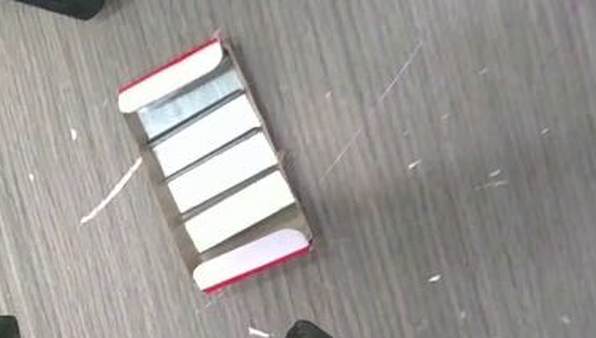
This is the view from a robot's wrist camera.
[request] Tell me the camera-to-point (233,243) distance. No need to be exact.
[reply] 23 cm
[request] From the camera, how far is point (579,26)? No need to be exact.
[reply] 21 cm
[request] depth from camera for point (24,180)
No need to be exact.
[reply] 24 cm
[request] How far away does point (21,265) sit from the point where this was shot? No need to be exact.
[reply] 24 cm
